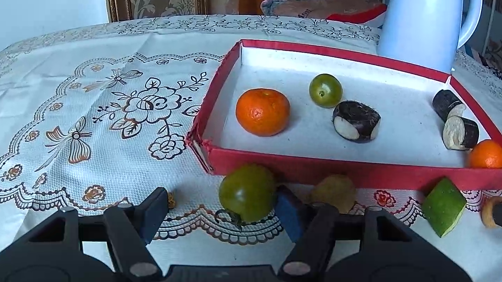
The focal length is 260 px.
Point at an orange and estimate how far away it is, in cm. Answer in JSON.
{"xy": [261, 109], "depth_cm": 19.6}
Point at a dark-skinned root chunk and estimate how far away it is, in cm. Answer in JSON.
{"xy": [356, 122], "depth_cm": 19.2}
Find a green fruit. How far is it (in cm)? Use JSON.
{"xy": [325, 89], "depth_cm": 23.0}
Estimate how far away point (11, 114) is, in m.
0.250
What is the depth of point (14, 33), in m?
0.631
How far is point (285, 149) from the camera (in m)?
0.200
